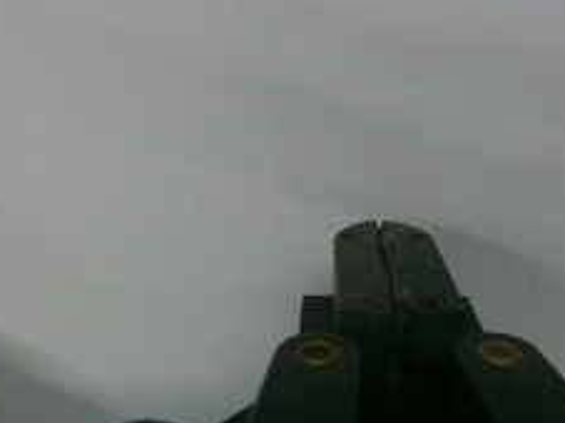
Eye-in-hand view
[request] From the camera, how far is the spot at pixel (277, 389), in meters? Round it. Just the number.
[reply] 0.06
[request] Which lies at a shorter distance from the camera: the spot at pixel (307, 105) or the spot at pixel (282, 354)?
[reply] spot at pixel (282, 354)
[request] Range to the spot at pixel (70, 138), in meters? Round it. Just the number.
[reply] 0.14
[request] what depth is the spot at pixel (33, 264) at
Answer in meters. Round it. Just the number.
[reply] 0.13
